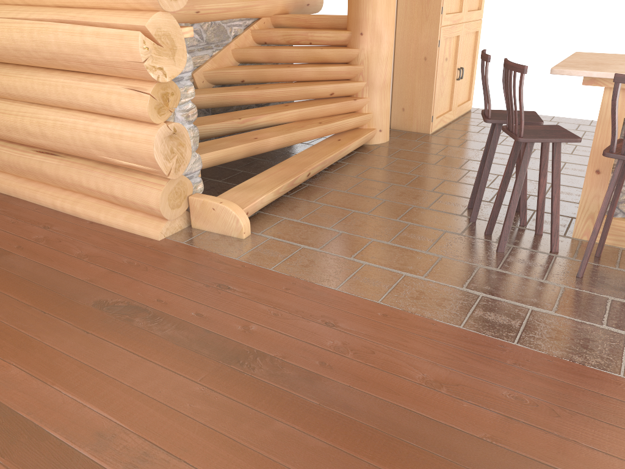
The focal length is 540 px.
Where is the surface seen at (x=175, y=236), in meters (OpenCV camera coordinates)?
(-1.07, 0.02, 4.23)

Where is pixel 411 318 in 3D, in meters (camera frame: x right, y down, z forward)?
(0.58, 0.49, 3.18)

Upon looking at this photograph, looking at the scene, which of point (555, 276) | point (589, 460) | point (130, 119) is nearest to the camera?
point (589, 460)

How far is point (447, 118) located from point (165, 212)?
15.7 feet

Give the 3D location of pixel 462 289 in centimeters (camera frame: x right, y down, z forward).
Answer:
(96, 36, 348)

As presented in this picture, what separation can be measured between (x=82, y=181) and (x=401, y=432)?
3388 mm

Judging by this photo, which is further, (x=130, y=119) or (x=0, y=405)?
(x=130, y=119)

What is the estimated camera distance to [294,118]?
590cm

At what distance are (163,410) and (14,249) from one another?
7.47ft

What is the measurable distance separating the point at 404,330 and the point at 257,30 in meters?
4.65

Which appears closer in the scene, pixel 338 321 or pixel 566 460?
pixel 566 460

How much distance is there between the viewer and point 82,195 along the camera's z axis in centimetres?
465

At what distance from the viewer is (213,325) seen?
123 inches

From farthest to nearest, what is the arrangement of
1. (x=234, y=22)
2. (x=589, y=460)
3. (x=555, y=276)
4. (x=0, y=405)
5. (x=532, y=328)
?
(x=234, y=22) → (x=555, y=276) → (x=532, y=328) → (x=0, y=405) → (x=589, y=460)

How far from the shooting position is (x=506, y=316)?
320cm

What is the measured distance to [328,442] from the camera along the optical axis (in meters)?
2.32

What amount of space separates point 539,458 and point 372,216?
2.62 metres

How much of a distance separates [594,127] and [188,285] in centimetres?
634

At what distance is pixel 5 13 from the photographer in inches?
167

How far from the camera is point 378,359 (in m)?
2.84

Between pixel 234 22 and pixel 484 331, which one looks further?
pixel 234 22

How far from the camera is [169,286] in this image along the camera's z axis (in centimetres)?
354

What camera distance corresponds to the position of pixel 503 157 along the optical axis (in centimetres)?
615
